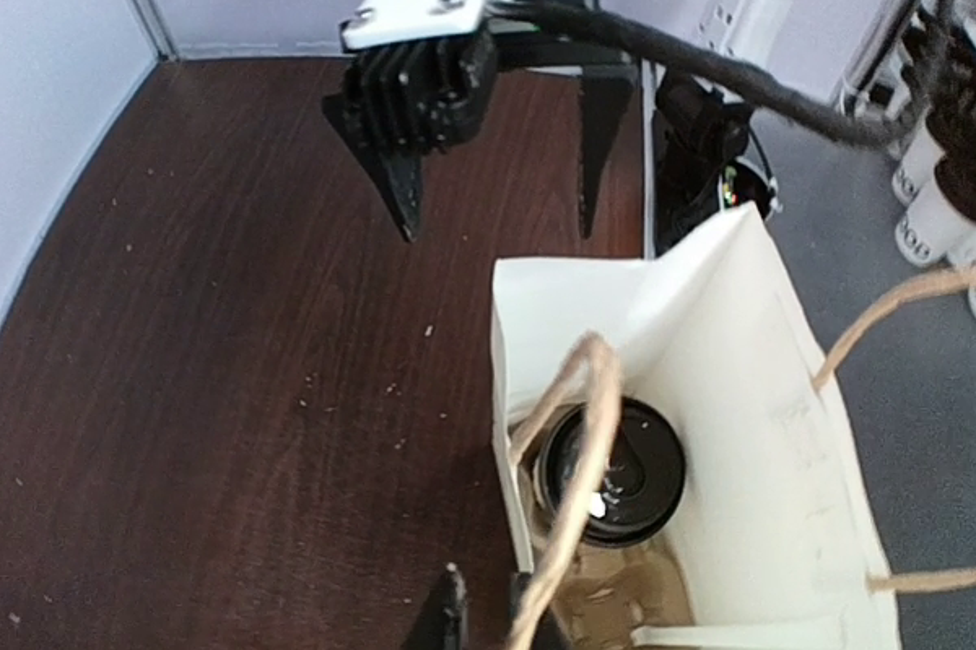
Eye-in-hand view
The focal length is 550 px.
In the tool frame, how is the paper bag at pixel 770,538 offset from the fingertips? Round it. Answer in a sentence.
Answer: In the end effector's own frame, reaching the paper bag at pixel 770,538 takes a move of 13 cm to the right, 9 cm down and 9 cm forward.
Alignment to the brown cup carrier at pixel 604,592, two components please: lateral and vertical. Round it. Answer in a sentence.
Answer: Translate 9 cm to the right and 25 cm down.
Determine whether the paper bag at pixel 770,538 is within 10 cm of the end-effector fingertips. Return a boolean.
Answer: false
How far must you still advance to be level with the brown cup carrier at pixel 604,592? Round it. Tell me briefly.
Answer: Estimated 18 cm.
